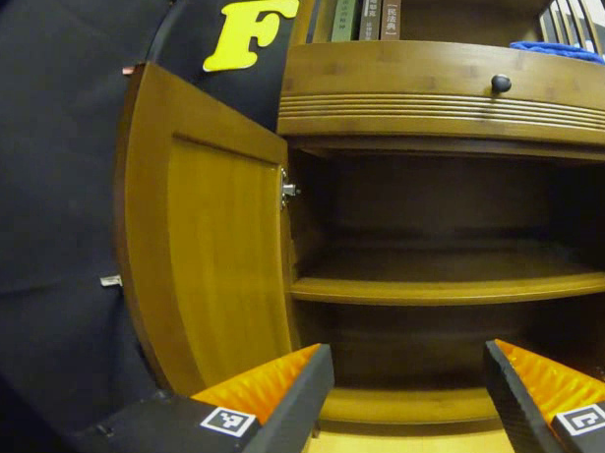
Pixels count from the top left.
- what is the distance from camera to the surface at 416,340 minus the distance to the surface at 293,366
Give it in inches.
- ~24.1 inches
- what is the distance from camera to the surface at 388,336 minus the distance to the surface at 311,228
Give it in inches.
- ~7.9 inches
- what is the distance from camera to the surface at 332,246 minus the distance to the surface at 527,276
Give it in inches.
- ~12.9 inches
